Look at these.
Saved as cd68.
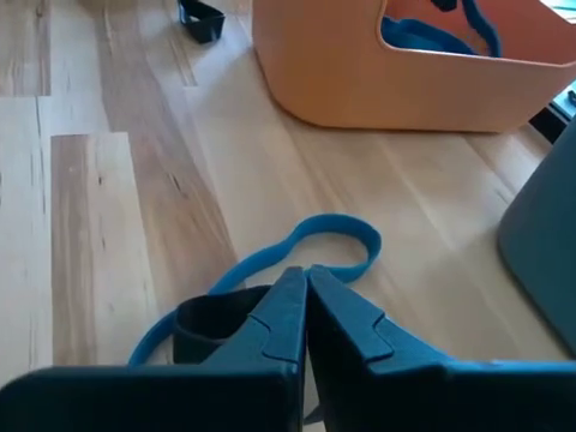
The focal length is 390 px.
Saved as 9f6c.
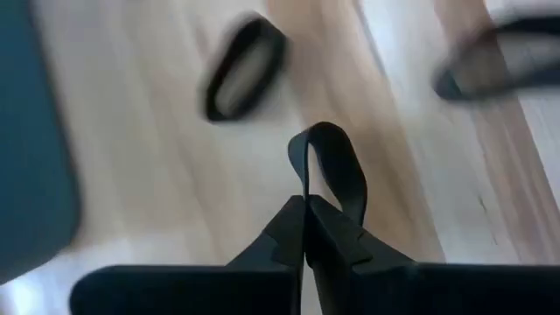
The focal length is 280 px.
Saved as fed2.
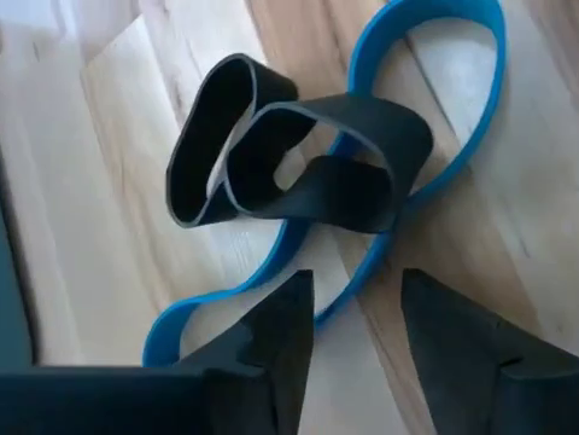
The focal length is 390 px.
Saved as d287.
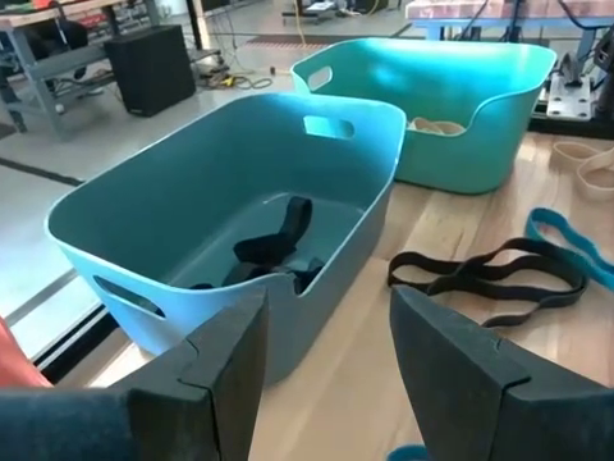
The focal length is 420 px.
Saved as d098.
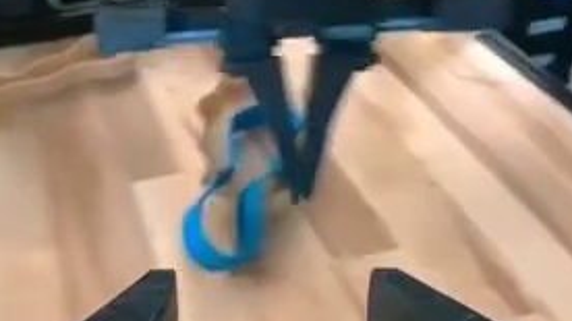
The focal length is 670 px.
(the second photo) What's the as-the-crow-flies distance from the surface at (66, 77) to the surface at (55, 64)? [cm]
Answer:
1.4 centimetres.
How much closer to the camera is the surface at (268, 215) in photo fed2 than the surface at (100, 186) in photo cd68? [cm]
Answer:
11.5 centimetres.
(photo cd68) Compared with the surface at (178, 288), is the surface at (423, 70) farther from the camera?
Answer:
Yes.
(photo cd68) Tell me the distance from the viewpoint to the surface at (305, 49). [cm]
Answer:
24.7 centimetres.
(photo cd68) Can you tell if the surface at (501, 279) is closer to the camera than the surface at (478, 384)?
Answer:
No.
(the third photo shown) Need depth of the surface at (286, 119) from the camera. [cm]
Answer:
10.1 centimetres.
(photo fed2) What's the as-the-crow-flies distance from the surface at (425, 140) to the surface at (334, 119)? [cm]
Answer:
2.3 centimetres.
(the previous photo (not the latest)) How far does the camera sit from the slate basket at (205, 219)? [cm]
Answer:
41.7 centimetres.
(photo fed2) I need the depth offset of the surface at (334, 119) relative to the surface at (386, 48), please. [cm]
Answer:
-2.4 centimetres.
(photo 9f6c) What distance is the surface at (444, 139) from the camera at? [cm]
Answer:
12.0 centimetres.
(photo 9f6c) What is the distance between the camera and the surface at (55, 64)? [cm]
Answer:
19.7 centimetres.
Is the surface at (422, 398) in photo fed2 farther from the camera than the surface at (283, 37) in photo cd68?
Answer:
No.
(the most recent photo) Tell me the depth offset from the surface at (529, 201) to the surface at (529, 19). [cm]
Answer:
30.6 centimetres.
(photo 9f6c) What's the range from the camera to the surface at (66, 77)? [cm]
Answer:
19.4 centimetres.
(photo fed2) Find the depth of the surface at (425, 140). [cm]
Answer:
8.8 centimetres.
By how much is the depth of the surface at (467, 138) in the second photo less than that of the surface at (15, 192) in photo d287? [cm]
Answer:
238.5 centimetres.
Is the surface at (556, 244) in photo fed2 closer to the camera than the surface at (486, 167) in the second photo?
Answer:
Yes.
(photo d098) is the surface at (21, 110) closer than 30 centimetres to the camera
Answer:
No.
